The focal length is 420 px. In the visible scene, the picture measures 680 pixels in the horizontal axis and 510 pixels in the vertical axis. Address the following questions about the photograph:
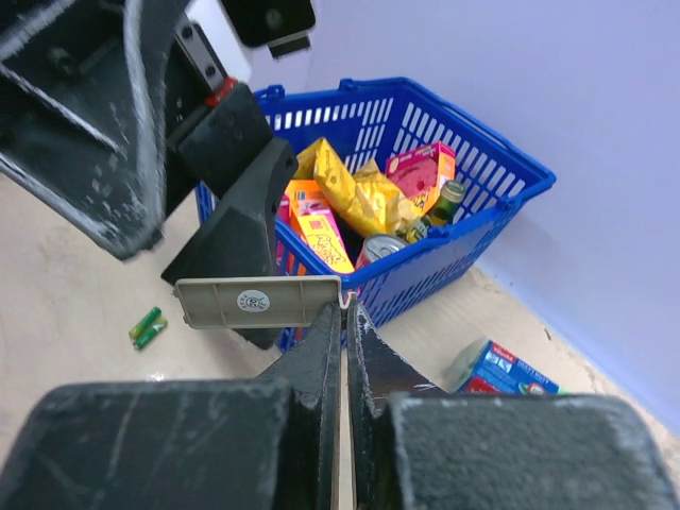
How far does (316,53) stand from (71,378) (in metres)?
0.74

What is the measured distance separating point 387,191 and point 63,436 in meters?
0.58

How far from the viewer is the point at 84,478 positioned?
3.0 cm

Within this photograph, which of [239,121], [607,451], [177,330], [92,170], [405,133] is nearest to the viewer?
[607,451]

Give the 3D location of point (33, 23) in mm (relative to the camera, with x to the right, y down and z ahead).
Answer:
(-96, -73, 126)

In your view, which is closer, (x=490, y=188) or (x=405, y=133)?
(x=490, y=188)

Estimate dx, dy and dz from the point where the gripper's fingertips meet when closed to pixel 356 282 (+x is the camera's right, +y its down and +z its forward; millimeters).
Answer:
(7, -2, 166)

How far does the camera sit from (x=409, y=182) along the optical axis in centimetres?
61.8

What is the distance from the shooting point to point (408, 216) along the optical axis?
56.6 cm

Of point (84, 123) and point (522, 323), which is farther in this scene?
point (522, 323)

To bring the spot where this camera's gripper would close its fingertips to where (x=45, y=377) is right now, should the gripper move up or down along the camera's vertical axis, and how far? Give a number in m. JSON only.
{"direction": "down", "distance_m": 0.096}

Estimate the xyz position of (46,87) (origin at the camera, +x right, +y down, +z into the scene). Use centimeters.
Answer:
(-9.7, -5.6, 13.3)

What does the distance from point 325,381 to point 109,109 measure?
0.11m

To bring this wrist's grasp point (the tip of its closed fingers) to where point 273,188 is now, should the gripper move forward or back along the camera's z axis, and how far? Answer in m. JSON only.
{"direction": "forward", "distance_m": 0.075}

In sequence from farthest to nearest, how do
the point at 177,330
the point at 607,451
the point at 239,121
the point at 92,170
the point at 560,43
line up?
the point at 560,43 → the point at 177,330 → the point at 239,121 → the point at 92,170 → the point at 607,451

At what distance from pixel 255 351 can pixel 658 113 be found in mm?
549

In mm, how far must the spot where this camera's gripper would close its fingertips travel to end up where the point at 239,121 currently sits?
123

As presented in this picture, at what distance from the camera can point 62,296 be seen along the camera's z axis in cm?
46.9

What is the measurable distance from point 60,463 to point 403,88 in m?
0.68

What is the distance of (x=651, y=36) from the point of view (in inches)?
18.53

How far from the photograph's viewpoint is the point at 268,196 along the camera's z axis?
0.22 m

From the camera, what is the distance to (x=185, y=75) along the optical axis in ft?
0.63

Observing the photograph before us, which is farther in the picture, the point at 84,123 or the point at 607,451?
the point at 84,123

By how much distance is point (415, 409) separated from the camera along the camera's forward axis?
3.3cm

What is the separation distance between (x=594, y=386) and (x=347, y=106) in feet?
1.71

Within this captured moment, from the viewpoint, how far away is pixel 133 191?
0.11 meters

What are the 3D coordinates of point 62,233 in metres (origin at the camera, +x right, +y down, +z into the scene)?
(-0.367, -0.036, 0.530)
